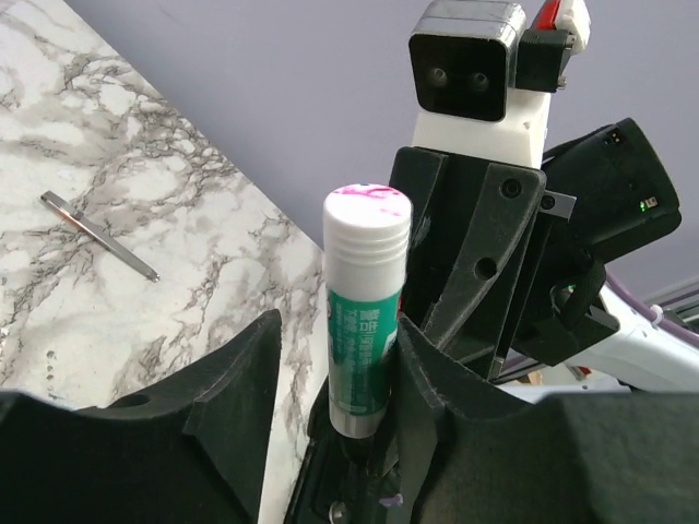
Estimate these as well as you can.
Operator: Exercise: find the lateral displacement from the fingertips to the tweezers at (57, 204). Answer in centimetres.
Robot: Left 27.9 cm
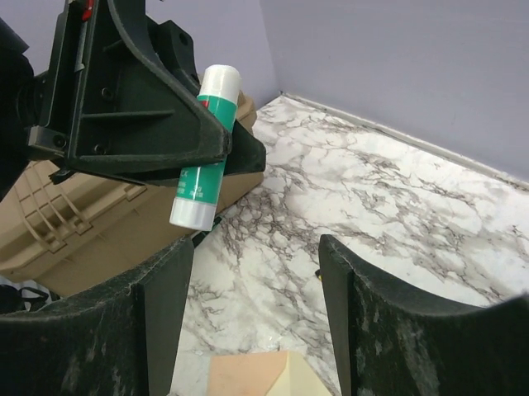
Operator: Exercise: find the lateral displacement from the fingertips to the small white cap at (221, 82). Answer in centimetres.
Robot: Left 1.4 cm
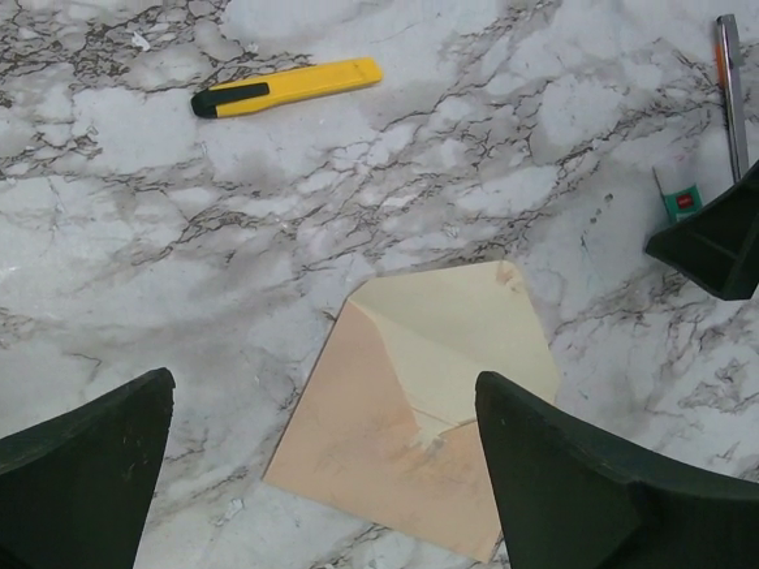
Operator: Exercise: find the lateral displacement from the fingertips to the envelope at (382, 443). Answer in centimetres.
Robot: Right 2.8 cm
